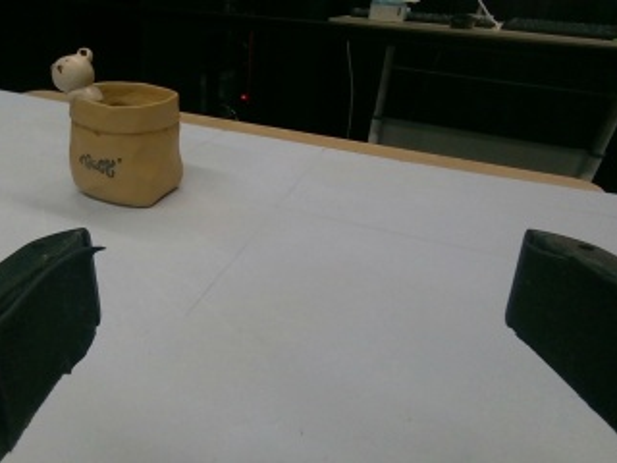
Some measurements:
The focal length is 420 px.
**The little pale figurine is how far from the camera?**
About 11 in

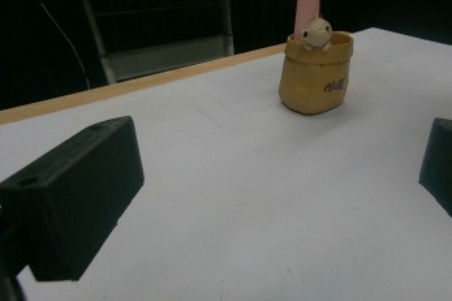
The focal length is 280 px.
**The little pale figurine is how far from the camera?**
About 11 in

